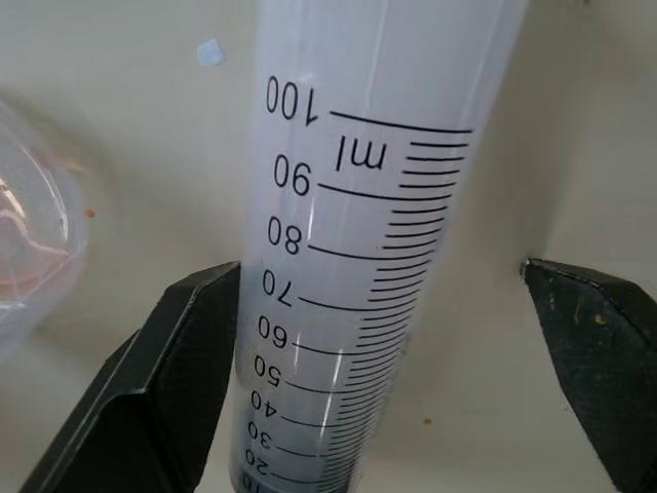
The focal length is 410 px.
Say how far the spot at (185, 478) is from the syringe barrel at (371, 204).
It's about 5.4 cm.

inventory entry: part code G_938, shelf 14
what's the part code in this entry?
it's G_938

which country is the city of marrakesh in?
marrakesh is in morocco.

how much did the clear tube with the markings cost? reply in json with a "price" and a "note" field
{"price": null, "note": "can't tell the price from the photo"}

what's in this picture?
a clear plastic tube with black ml markings sits between two black gripper fingers over a pale surface, with part of a clear round container at the left edge.

